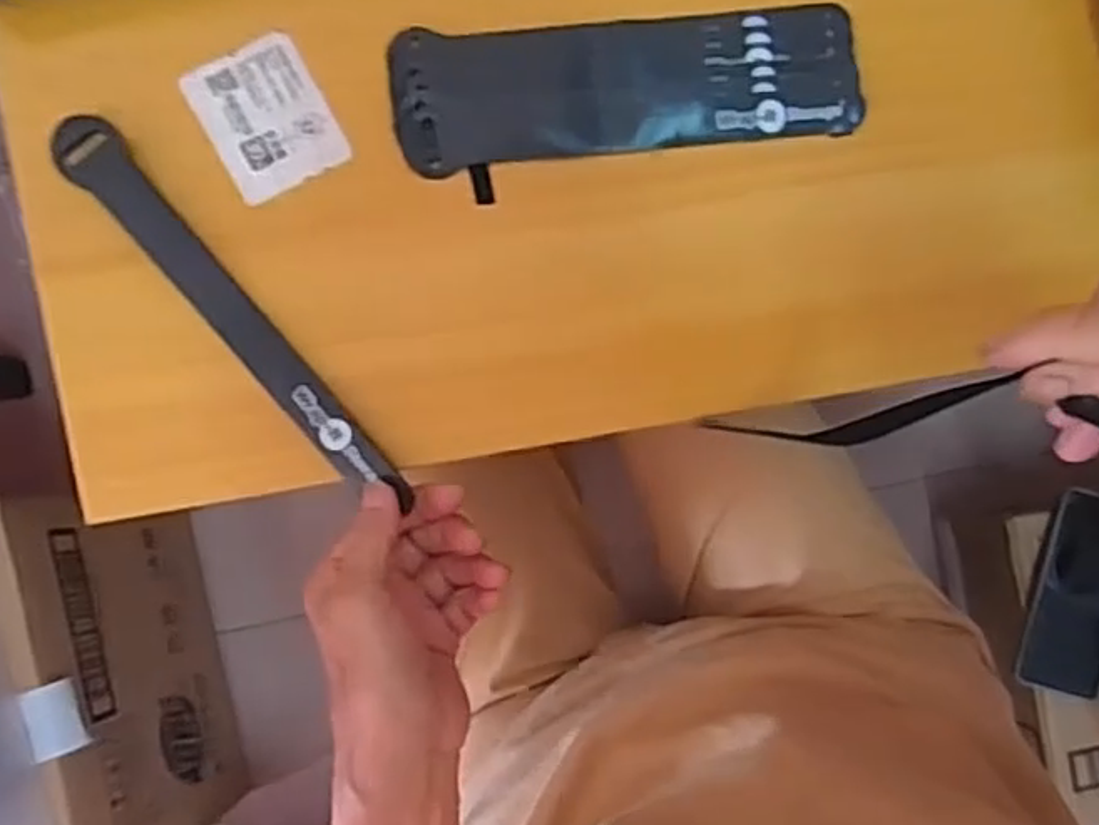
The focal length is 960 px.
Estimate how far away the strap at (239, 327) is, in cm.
39.6
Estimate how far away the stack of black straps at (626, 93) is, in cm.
41.8
